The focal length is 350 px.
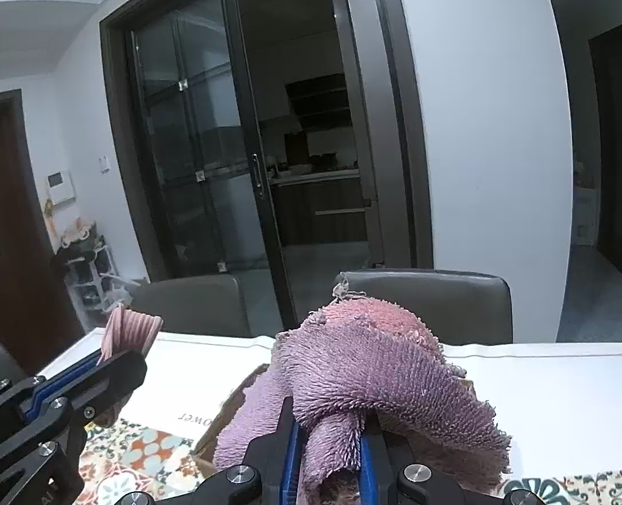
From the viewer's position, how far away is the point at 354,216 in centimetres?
338.5

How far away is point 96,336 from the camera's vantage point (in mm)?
894

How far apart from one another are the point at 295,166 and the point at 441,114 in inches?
106.68

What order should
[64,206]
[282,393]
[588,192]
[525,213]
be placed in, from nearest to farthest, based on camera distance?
[282,393] → [525,213] → [64,206] → [588,192]

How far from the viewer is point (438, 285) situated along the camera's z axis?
0.625 metres

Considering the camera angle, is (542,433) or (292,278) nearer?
(542,433)

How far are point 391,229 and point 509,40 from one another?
0.985 metres

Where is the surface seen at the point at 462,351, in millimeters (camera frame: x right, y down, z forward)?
(266, 165, 556)

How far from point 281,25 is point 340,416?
351.7 centimetres

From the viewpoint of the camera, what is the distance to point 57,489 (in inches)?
2.80

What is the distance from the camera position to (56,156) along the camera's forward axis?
1.803 metres

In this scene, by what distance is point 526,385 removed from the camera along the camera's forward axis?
0.440m

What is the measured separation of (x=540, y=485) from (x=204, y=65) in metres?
1.886

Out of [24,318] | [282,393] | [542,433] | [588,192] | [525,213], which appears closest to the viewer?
[282,393]

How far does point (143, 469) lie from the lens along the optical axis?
40.4 cm

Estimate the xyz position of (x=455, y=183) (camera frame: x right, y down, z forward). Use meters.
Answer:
(0.535, -0.276, 1.236)

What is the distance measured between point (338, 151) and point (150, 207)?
7.312 ft

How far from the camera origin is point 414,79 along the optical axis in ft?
3.798

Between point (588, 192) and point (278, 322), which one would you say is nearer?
point (278, 322)

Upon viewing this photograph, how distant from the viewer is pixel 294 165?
12.429ft

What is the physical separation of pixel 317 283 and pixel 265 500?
8.659 ft

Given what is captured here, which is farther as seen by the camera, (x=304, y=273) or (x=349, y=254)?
(x=349, y=254)

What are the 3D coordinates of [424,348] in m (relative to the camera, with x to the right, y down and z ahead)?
(0.035, 0.029, 0.103)
